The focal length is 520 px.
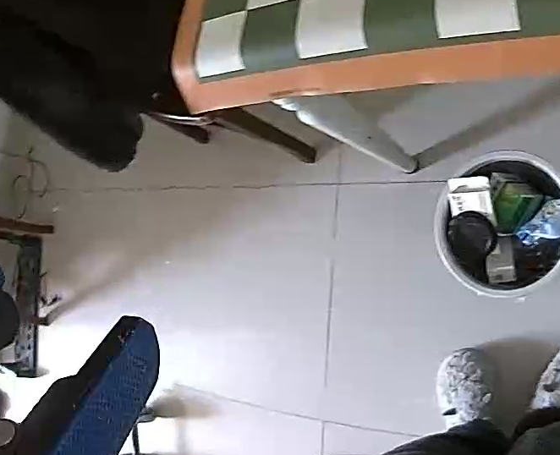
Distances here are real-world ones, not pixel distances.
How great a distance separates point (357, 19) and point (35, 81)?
80.9 centimetres

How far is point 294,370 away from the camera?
4.392 feet

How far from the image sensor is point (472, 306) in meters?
1.101

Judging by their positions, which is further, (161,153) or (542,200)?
(161,153)

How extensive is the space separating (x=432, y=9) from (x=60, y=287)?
6.272 ft

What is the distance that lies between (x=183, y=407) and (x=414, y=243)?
87.4 cm

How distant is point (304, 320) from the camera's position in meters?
1.335

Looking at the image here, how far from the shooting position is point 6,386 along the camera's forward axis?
2.168m

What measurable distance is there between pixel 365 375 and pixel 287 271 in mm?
342

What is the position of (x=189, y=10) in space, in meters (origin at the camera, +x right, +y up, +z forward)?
(-0.116, 0.255, 0.591)

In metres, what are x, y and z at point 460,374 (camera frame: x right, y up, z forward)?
(0.363, -0.313, 1.022)

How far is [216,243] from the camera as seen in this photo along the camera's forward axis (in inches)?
60.09

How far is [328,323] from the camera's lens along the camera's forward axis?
129.7cm

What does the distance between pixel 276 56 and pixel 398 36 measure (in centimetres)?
13.1

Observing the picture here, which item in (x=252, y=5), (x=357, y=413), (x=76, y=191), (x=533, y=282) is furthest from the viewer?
(x=76, y=191)

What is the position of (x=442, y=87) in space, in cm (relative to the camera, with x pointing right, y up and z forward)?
(38.7, 33.6, 119.2)

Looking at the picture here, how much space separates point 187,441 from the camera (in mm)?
1526

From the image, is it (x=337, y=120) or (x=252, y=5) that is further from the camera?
(x=337, y=120)

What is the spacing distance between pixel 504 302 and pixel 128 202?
4.143 feet

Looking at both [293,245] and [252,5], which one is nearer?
[252,5]

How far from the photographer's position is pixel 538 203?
895mm

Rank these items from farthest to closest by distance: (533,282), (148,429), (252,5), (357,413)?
(148,429) → (357,413) → (533,282) → (252,5)

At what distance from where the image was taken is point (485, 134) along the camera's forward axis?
3.682ft
